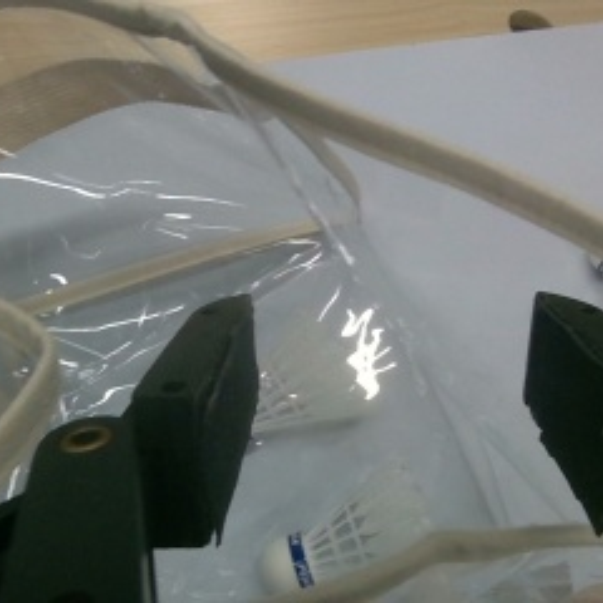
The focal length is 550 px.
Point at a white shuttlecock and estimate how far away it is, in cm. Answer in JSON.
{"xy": [310, 395], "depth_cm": 29.5}
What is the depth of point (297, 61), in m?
0.38
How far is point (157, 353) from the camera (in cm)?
28.3
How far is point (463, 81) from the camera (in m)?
0.41
